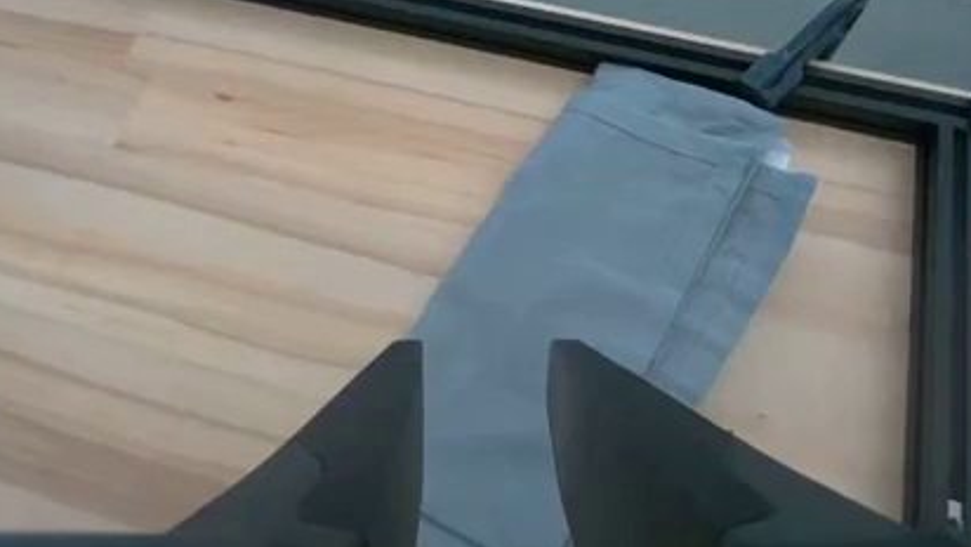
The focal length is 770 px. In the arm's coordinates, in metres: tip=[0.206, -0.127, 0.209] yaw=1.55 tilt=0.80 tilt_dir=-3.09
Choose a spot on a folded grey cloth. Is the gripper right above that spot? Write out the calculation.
Folded grey cloth: pixel (606, 312)
Going straight down, the gripper lands at: (490, 509)
Gap right in the image ≈ 0.054 m
Gap up in the image ≈ 0.084 m
Image right, in the arm's axes = (cos(yaw), sin(yaw)) = (cos(1.55), sin(1.55)) = (0.021, 1.000)
Image up, in the arm's axes = (-sin(yaw), cos(yaw)) = (-1.000, 0.021)
Move = gap right · image right + gap up · image up = 0.054 · (0.021, 1.000) + 0.084 · (-1.000, 0.021) = (-0.083, 0.056) m
New position = tip + move = (0.206, -0.127) + (-0.083, 0.056) = (0.123, -0.071) m
Distance to move = √((-0.083)² + 0.056²) = 0.100 m
Lined up (within 0.02 m)? 0.100 ≥ 0.02, so no
